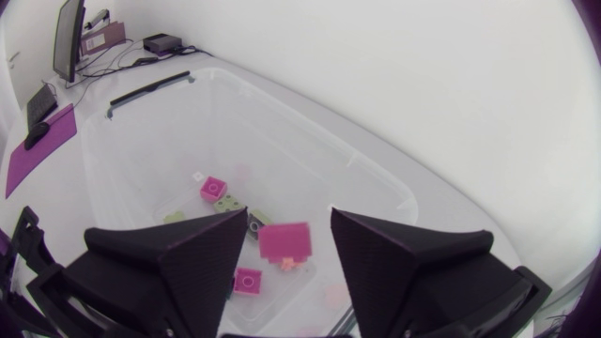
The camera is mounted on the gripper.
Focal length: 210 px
which is deeper the spot at x=332, y=164 or the spot at x=276, y=277
The spot at x=276, y=277 sits farther back.
Between the spot at x=192, y=61 and the spot at x=277, y=121, what's closest to the camera?
The spot at x=277, y=121.
If I'm looking through this camera, how far away is the spot at x=304, y=103? No need to be exact.
The spot at x=304, y=103 sits about 56 cm away.
Check whether the distance from the camera to the spot at x=281, y=147 is below 40 cm. Reply YES or NO.
YES
